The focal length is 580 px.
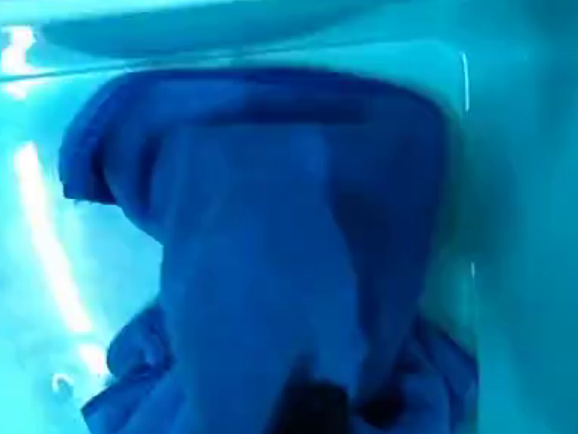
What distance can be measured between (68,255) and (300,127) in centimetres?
9.4

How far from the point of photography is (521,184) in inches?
6.02

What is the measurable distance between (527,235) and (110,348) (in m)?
0.143

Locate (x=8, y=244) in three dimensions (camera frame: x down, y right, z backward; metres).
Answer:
(0.010, -0.096, -0.204)

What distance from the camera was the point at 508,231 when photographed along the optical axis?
16.6cm

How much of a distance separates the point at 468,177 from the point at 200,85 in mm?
91

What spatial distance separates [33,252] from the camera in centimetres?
20.5

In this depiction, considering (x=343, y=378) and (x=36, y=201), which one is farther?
(x=36, y=201)

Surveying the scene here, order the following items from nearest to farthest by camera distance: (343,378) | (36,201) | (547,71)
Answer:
(547,71)
(343,378)
(36,201)

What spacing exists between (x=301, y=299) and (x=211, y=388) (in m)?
0.032

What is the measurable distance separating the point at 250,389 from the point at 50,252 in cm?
10.3

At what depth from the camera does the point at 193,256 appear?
0.509 ft

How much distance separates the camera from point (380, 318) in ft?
0.549

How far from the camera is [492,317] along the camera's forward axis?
0.607 ft

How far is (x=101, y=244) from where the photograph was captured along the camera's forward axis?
7.99 inches

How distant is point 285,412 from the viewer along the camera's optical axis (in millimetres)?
138

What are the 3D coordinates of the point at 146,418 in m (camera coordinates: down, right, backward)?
(0.058, -0.041, -0.172)

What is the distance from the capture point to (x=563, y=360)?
0.136 meters

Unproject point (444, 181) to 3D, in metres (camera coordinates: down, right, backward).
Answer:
(-0.011, 0.050, -0.186)

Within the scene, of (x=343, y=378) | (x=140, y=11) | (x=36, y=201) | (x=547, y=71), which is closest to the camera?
(x=140, y=11)

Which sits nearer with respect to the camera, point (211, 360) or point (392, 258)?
point (211, 360)

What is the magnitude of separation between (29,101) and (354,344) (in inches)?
5.05

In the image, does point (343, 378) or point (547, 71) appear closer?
point (547, 71)
